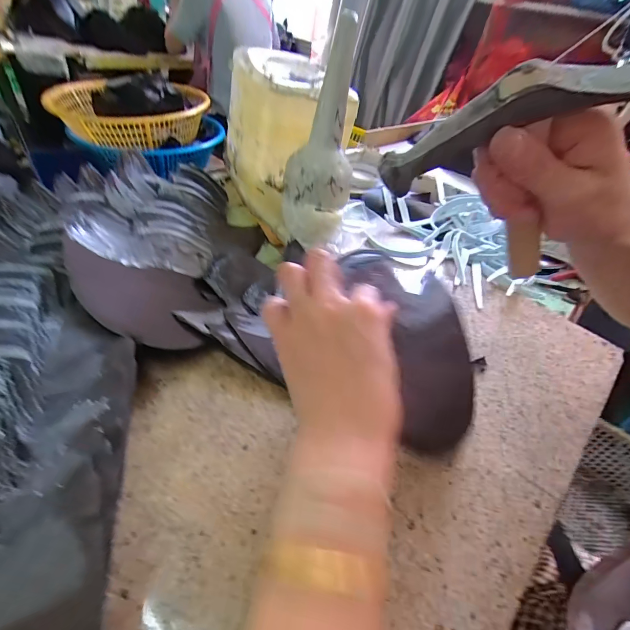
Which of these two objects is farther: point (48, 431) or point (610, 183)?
point (48, 431)

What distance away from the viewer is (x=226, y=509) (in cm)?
23.2

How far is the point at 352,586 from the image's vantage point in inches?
4.87

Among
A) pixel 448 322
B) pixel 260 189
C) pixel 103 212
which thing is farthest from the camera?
pixel 260 189

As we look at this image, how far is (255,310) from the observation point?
36.1 cm

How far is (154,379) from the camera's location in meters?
0.301

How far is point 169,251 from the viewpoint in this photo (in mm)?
383

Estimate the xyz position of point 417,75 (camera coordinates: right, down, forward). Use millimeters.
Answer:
(645, -1511, 2204)

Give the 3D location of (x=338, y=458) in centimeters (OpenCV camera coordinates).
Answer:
(1.1, 6.7, 15.6)

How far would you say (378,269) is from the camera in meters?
0.313

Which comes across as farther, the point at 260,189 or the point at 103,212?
the point at 260,189

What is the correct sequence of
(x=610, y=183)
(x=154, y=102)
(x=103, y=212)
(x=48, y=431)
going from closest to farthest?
(x=610, y=183)
(x=48, y=431)
(x=103, y=212)
(x=154, y=102)

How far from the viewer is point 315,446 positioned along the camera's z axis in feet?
0.527

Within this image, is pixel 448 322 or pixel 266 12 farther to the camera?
pixel 266 12

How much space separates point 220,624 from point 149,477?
0.103 metres

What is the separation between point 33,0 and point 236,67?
149.2 centimetres

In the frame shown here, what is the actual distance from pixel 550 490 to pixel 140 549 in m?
0.310

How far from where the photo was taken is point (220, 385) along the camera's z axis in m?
0.305

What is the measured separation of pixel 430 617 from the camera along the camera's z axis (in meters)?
0.204

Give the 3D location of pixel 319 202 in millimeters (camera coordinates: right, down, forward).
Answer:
(4, -138, 423)

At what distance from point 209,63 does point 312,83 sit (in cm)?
132.5

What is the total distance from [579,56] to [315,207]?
119.5cm

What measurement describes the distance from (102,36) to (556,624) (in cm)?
200.5
